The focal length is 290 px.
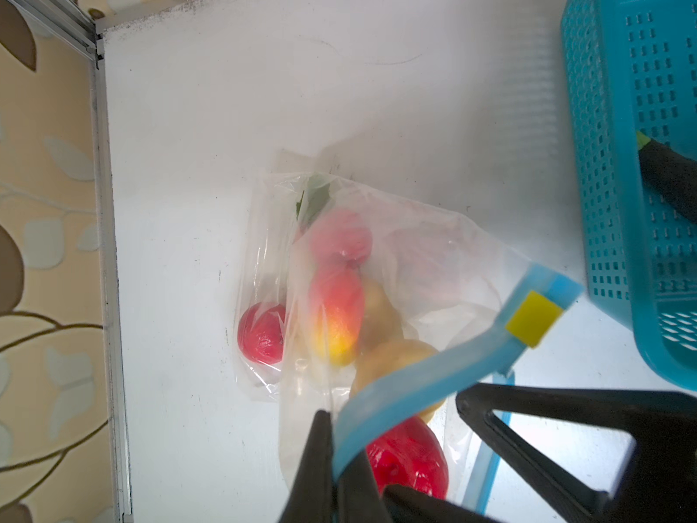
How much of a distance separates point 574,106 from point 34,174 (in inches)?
24.38

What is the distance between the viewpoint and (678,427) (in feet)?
0.334

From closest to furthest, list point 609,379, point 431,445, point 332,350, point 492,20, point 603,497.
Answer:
point 603,497 → point 431,445 → point 332,350 → point 609,379 → point 492,20

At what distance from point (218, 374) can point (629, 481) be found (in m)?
0.352

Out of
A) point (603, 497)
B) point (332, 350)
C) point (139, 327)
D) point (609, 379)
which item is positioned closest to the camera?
point (603, 497)

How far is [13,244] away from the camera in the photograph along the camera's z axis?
1.047ft

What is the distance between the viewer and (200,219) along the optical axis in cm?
35.5

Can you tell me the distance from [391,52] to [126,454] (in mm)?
564

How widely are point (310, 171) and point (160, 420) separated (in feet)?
1.117

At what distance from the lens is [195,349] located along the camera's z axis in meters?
0.348

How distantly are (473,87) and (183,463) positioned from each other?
525mm

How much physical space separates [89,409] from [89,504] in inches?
4.39

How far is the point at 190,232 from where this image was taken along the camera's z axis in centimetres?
35.6

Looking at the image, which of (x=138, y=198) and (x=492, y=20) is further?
(x=138, y=198)

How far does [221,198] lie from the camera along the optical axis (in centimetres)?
35.3

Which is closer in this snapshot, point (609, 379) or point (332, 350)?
point (332, 350)

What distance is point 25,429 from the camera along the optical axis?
31.0 cm

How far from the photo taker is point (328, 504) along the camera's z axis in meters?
0.061

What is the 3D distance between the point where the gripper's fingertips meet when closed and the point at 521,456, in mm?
91

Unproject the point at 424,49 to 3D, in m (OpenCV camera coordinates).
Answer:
(0.084, -0.221, 0.328)

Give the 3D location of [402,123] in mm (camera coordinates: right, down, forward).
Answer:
(60, -143, 327)

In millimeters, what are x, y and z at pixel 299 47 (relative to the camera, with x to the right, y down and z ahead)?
(-60, -242, 349)

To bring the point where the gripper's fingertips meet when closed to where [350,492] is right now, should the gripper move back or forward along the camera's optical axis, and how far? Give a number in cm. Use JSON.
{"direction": "back", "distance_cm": 3.1}

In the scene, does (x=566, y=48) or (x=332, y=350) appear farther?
(x=566, y=48)

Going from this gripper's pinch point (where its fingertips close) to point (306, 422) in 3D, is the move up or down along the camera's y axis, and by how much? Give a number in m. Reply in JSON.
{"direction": "down", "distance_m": 0.105}

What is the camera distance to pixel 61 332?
1.173ft

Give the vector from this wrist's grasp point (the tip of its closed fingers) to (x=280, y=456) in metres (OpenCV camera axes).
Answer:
(-0.072, 0.156, 0.232)
